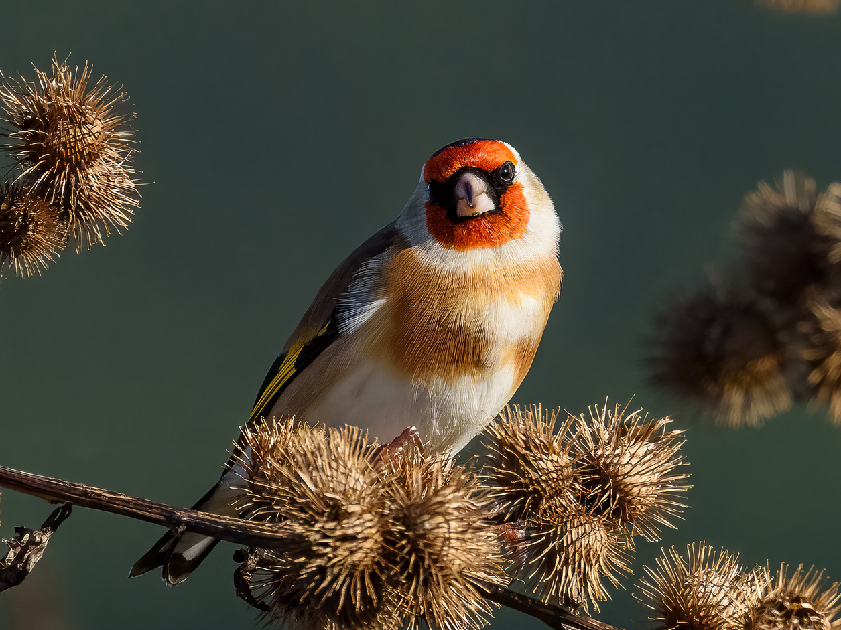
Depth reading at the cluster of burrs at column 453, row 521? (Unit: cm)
Roughly 19.7 cm
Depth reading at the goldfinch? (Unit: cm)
Roughly 27.8 cm
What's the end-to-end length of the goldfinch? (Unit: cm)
Roughly 13.4 cm
